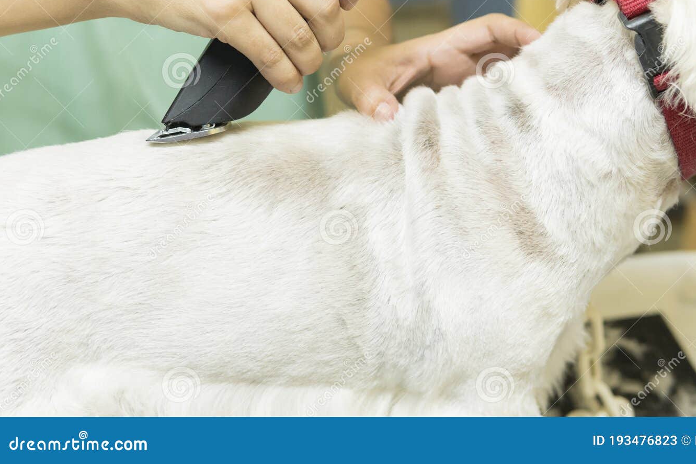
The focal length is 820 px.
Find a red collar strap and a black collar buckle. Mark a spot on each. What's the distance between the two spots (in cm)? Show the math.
Red collar strap: at (655, 68), depth ≈ 39.9 cm
Black collar buckle: at (648, 47), depth ≈ 39.8 cm
Difference across the image ≈ 1.1 cm
Depth difference = 39.9 - 39.8 = 0.1 cm
Total distance = √(difference across the image² + depth difference²) = √(1.1² + 0.1²) = 1.1 cm
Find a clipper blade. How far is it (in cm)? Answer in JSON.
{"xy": [185, 133], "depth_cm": 44.7}
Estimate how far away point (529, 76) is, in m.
0.44
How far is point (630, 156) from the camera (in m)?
0.42
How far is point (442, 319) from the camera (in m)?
0.42
